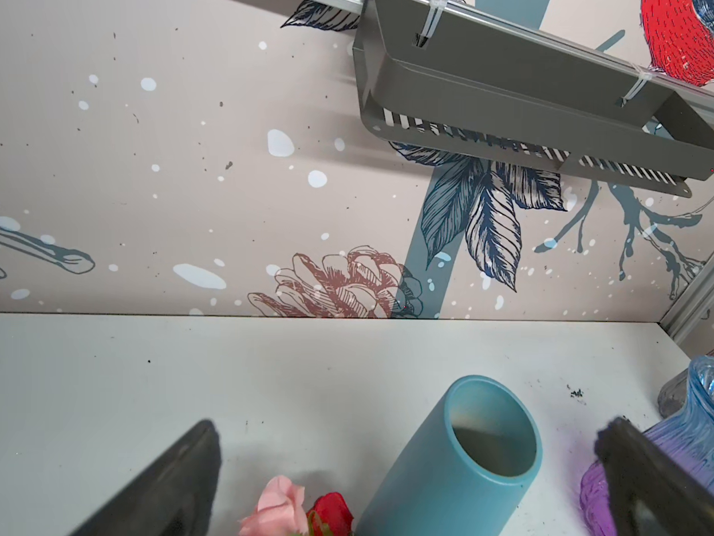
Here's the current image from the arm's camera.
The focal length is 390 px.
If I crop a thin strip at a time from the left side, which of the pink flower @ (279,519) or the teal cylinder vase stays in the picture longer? the teal cylinder vase
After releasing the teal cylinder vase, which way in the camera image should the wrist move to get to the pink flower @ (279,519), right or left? left
